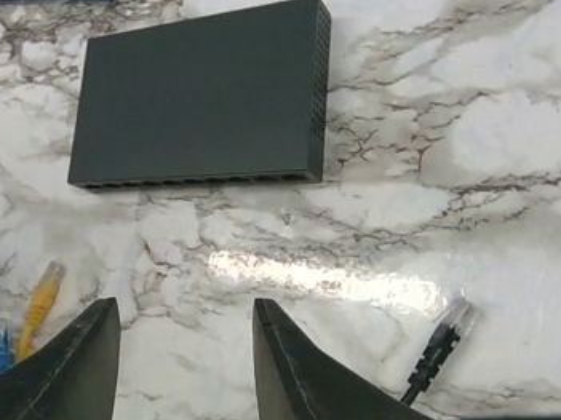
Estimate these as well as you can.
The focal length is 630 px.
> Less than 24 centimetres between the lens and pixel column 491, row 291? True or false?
false
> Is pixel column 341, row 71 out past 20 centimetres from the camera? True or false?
true
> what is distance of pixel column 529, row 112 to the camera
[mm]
It's 317 millimetres away.
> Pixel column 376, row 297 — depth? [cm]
Depth: 32 centimetres.
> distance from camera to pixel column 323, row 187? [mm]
Estimated at 346 millimetres.
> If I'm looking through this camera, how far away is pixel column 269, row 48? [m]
Approximately 0.35 metres.
